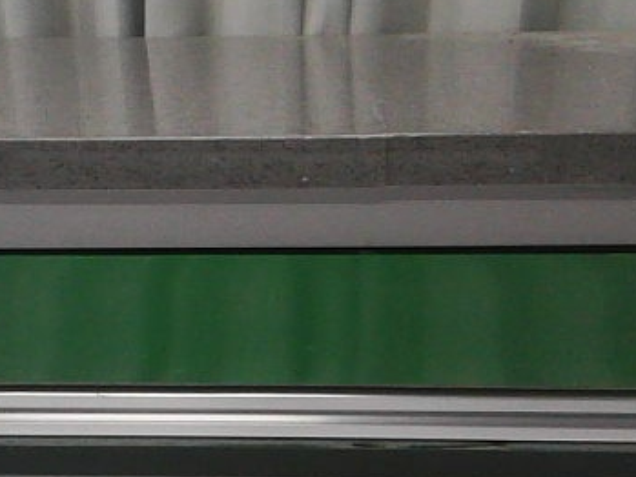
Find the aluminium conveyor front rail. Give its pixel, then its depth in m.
(170, 416), 0.366 m
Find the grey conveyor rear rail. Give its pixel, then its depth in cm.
(460, 224), 68.0 cm
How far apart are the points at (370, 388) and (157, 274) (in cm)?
16.3
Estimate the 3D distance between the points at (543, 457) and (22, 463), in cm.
25.0
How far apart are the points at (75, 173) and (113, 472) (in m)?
0.307
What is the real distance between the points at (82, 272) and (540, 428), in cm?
24.2
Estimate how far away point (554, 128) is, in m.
0.641
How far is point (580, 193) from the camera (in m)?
0.670
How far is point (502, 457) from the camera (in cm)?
42.8
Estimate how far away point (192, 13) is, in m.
1.251
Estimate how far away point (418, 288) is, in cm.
43.9
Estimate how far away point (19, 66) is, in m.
1.261
